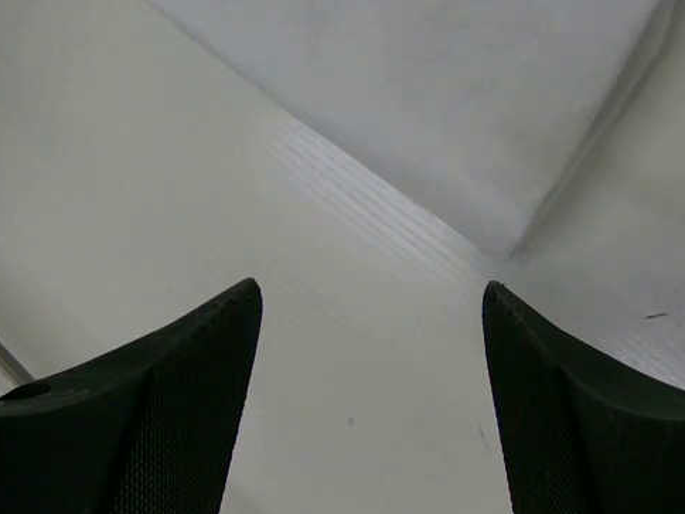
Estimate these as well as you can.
- more distant of the spot at 81,275 / the spot at 181,230: the spot at 81,275
- the spot at 554,17 depth from viewpoint: 185 millimeters
- the spot at 385,160 depth estimate: 237 millimeters
